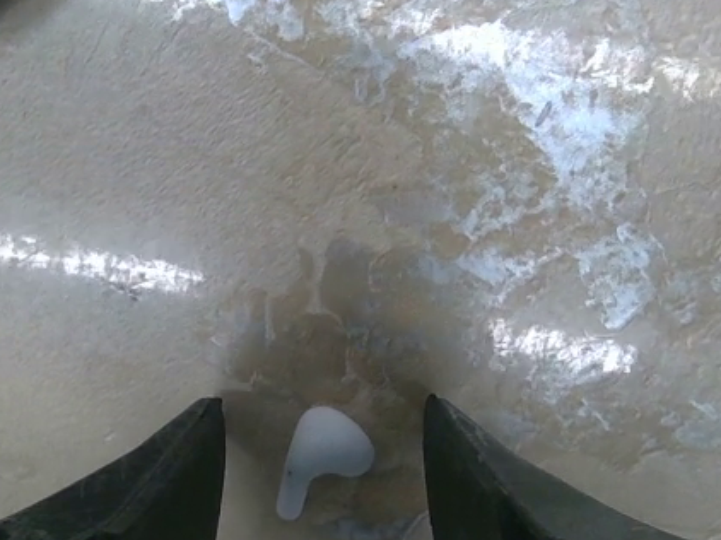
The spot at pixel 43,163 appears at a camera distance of 5.4 in.
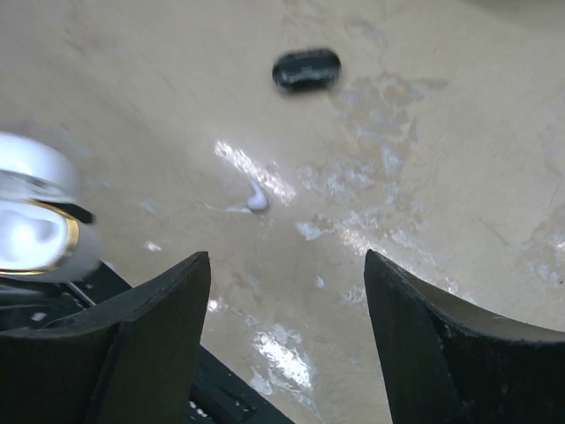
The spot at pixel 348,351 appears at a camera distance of 11.7 in.
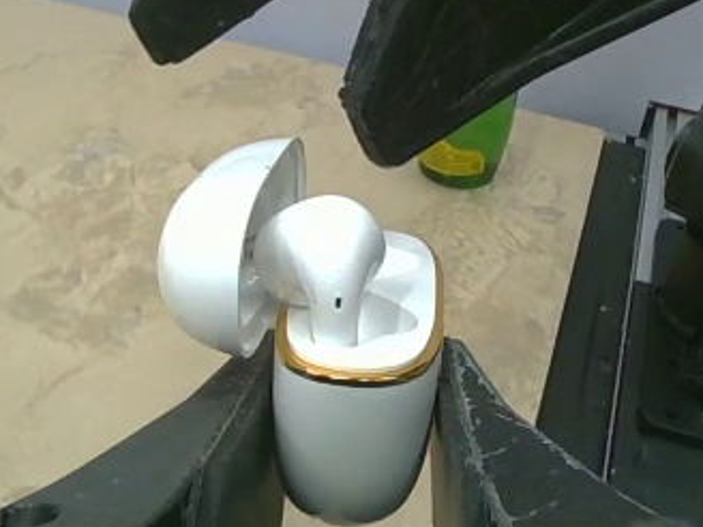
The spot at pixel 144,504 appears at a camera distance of 3.0 in.
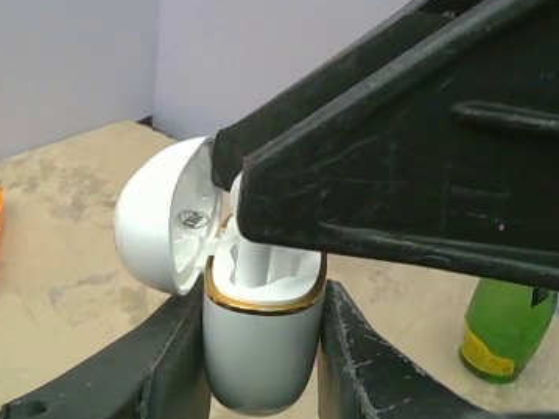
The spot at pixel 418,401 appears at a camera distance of 3.1 in.
